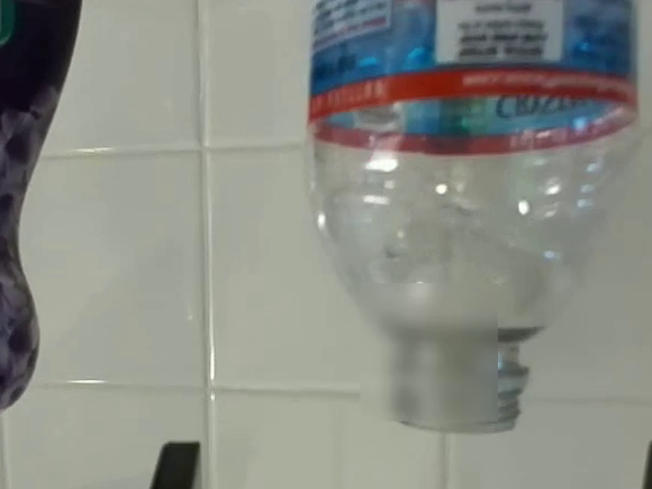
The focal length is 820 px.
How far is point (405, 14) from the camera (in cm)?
13.3
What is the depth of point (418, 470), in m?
0.366
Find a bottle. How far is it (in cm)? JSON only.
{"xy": [471, 78], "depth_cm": 13.1}
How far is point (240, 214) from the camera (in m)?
0.369
